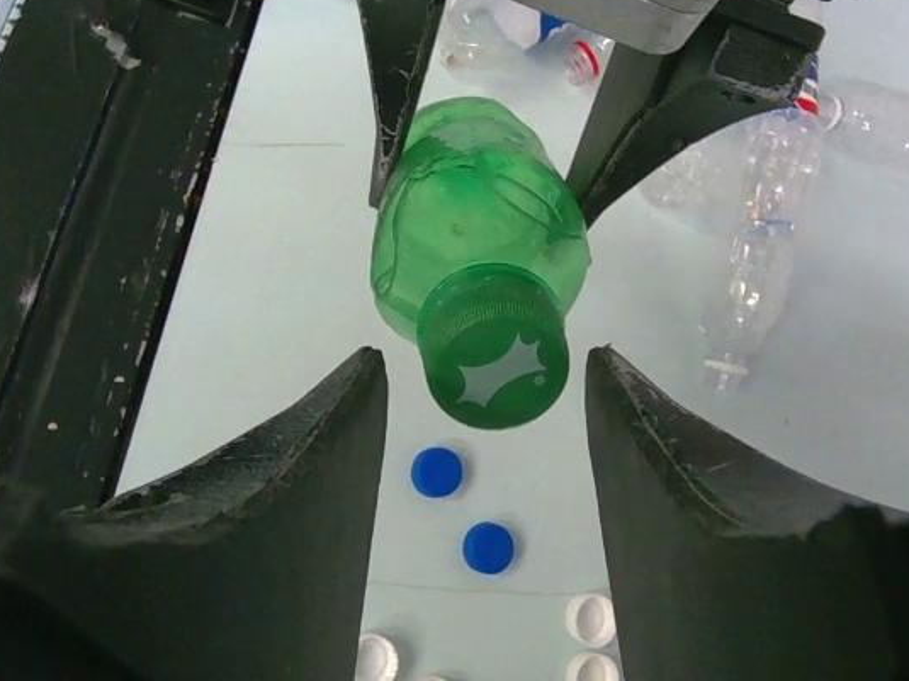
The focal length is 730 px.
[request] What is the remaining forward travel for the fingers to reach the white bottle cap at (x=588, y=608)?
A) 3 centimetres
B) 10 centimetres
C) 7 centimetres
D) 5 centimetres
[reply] D
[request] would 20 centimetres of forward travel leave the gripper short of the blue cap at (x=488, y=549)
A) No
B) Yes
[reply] A
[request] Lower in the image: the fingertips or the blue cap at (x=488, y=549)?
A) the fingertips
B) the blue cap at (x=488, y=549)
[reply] B
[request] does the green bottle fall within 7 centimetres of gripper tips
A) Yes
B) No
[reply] A
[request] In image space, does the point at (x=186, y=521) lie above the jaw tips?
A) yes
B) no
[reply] B
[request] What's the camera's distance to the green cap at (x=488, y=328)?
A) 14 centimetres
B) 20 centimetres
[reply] A
